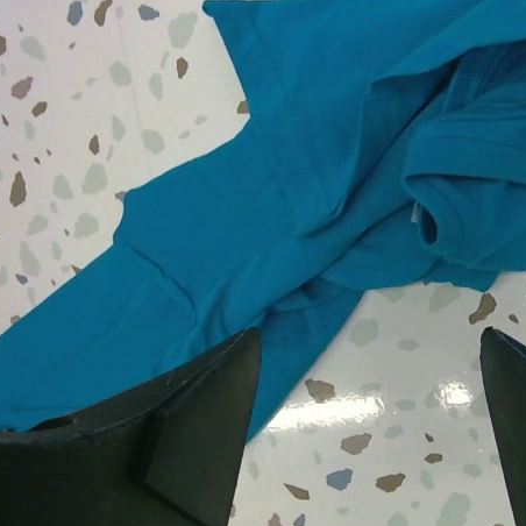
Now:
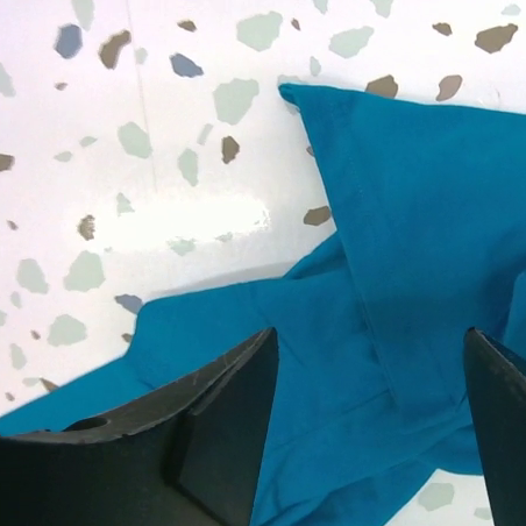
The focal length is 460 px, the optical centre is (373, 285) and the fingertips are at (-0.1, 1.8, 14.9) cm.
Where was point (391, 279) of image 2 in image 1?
[286, 130]
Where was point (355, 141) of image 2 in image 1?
[259, 34]
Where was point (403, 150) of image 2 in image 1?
[294, 34]
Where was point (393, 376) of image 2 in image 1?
[296, 207]
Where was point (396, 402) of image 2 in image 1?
[299, 226]
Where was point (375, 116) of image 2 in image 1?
[273, 14]
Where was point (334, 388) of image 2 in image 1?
[259, 228]
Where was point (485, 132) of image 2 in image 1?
[352, 4]
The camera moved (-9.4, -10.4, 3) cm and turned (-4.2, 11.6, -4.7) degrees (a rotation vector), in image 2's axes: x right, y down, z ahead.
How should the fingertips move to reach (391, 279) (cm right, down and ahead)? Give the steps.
Match in image 1: (286, 130)
Lens distortion: small
With the camera's turn undone = (286, 130) rotated by (4.2, -11.6, 4.7) degrees = (196, 69)
Disparity in y = 69 - 279 = -210 px
Pixels from centre = 69 - 285 = -216 px
Depth = (focal length * move down - pixels from centre * move ahead) / disparity = (460 * (-10.4) - (-216) * 3) / (-210) = (-4784 - (-648)) / (-210) = -4136 / (-210) = 19.7 cm
Right of the camera = (x - centre x) * depth / focal length = (391 - 373) * 19.7 / 460 = 0.8 cm
Down from the camera = (y - centre y) * depth / focal length = (279 - 285) * 19.7 / 460 = -0.3 cm
From the fingertips = (right, down, depth) - fingertips = (0.8, -0.3, 19.7) - (-0.1, 1.8, 14.9) = (0.9, -2.1, 4.8) cm
Between the fingers? no
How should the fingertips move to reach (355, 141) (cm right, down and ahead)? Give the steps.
Match in image 1: (259, 34)
Lens distortion: small
With the camera's turn undone = (259, 34) rotated by (4.2, -11.6, 4.7) degrees = (171, -46)
Disparity in y = -46 - 141 = -187 px
Pixels from centre = -46 - 285 = -331 px
Depth = (focal length * move down - pixels from centre * move ahead) / disparity = (460 * (-10.4) - (-331) * 3) / (-187) = (-4784 - (-993)) / (-187) = -3791 / (-187) = 20.3 cm
Right of the camera = (x - centre x) * depth / focal length = (355 - 373) * 20.3 / 460 = -0.8 cm
Down from the camera = (y - centre y) * depth / focal length = (141 - 285) * 20.3 / 460 = -6.4 cm
From the fingertips = (right, down, depth) - fingertips = (-0.8, -6.4, 20.3) - (-0.1, 1.8, 14.9) = (-0.7, -8.2, 5.4) cm
Between the fingers? no
